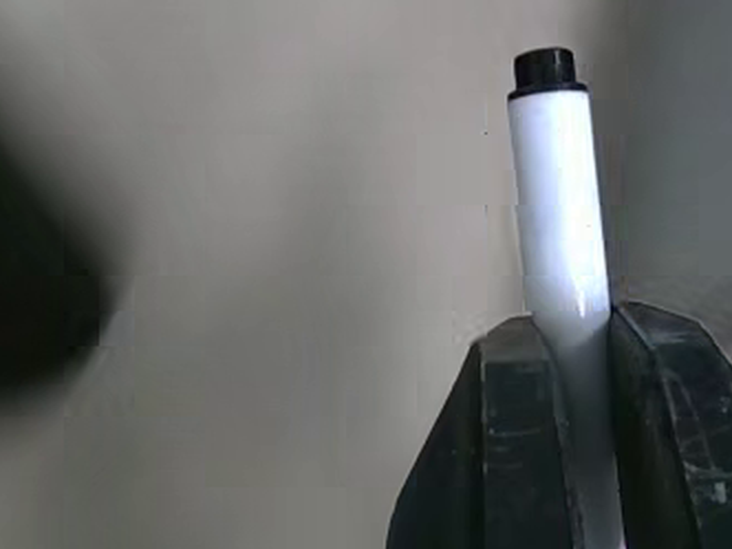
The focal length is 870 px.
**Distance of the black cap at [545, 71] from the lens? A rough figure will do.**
9 cm

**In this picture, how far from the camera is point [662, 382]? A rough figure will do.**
7 cm

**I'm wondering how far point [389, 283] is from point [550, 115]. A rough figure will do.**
10 cm

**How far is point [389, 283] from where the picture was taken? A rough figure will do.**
19 cm

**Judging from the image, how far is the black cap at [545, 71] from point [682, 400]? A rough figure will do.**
4 cm

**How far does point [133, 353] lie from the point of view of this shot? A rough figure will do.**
20 cm

